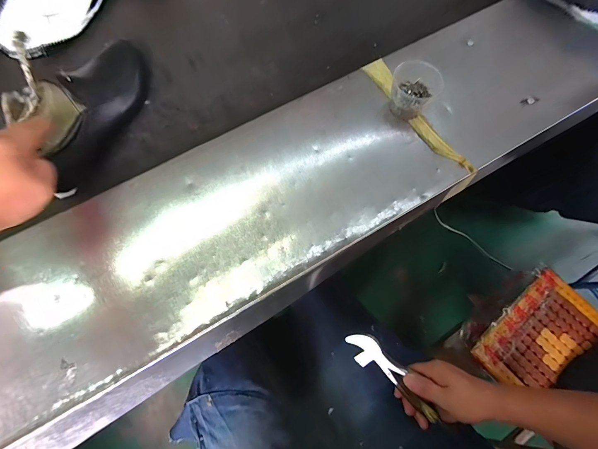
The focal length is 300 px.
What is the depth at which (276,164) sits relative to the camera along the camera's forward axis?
40.0 cm

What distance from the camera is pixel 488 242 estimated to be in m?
1.162

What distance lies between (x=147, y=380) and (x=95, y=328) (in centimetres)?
8.5

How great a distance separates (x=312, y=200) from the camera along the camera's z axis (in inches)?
15.27

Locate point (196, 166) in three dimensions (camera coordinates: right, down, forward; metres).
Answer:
(-0.137, -0.078, 0.401)

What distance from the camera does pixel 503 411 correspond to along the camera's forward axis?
37.4 centimetres

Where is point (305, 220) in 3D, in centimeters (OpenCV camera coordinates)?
(0.8, -0.5, 38.1)

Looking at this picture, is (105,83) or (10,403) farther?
(105,83)

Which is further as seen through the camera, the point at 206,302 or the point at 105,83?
the point at 105,83

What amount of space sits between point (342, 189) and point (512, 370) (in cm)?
45.7

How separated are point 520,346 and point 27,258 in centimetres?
77.2

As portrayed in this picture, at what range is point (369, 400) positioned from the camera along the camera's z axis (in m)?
0.466

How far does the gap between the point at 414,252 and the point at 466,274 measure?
177 mm

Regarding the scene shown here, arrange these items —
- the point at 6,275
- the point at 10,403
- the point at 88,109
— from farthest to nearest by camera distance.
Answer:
the point at 88,109, the point at 6,275, the point at 10,403

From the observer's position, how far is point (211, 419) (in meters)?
0.448

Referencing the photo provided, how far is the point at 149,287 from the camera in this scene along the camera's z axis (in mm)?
353

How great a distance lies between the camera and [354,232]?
0.372 metres

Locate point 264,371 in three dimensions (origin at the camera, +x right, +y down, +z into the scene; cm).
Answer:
(-6.1, 25.8, 52.6)

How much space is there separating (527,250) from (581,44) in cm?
77.6

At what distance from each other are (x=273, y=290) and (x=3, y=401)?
1.009 feet

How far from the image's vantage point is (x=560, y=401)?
14.09 inches

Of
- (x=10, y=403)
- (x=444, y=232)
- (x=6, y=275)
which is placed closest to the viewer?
(x=10, y=403)

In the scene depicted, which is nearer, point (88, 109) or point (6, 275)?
point (6, 275)
